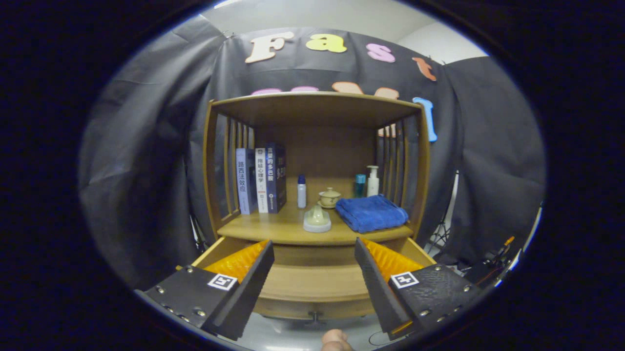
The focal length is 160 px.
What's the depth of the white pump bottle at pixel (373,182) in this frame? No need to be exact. 23 inches.
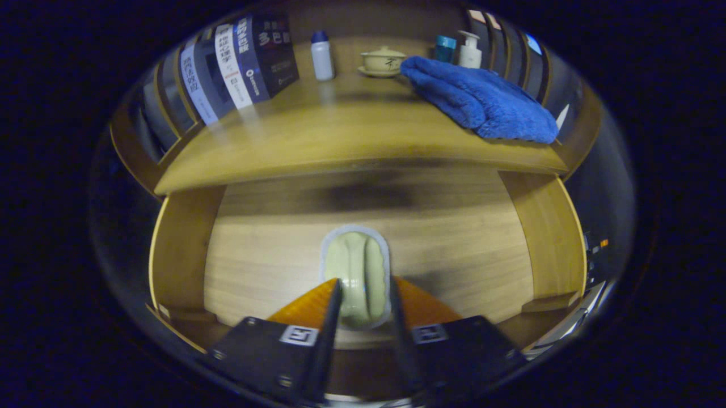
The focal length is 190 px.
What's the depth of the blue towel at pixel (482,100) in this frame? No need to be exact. 4 inches.
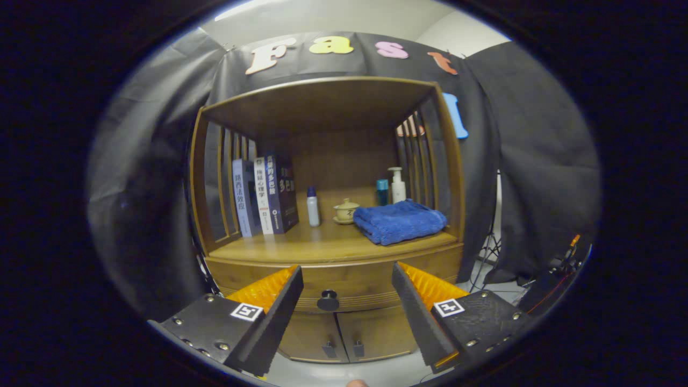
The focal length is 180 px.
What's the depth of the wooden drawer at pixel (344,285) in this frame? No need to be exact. 11 inches.
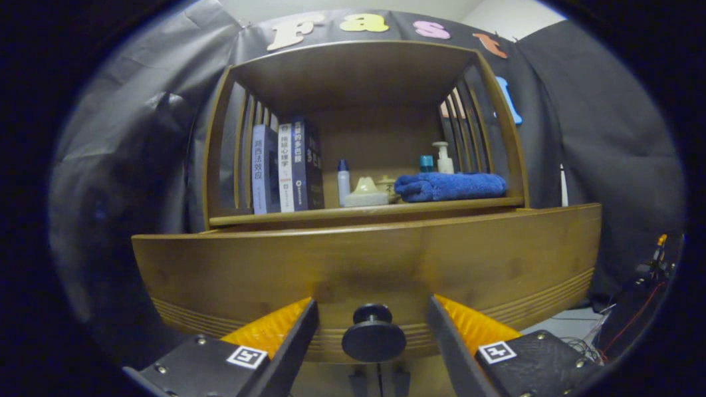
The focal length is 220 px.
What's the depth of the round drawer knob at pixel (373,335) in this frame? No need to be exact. 4 inches.
